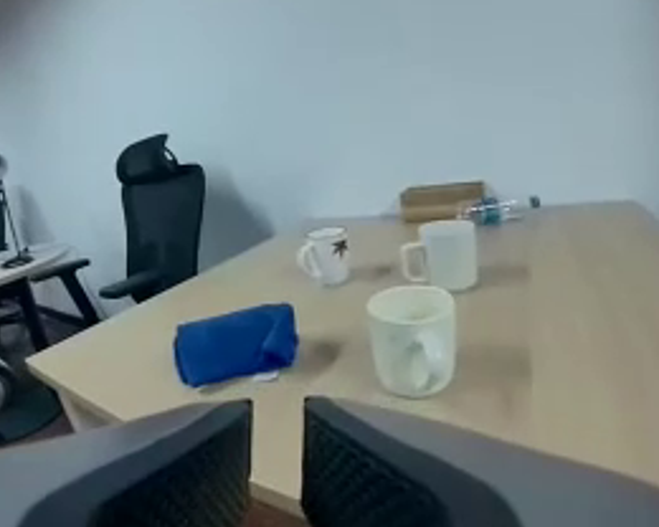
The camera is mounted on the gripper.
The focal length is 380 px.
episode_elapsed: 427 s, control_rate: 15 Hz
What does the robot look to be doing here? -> It seems to be approaching items on a table with an open gripper, perhaps to pick one up.
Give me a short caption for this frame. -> Gripper facing a cluttered office table
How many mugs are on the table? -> Three
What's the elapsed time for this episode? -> 427 s
Compute the depth of point column 449, row 416 in camera coordinates. Use centimeters. Round it. Digits only. -> 34
How far is the mug at column 409, row 335 located from point column 449, row 416? Use centimeters. Round it. Digits only. -> 8
What is the distance between the camera and the mug at column 409, row 335? Use centimeters. Round it. Digits only. -> 35
Quick one: depth of point column 307, row 193? Use centimeters. Round it. Digits only. -> 131
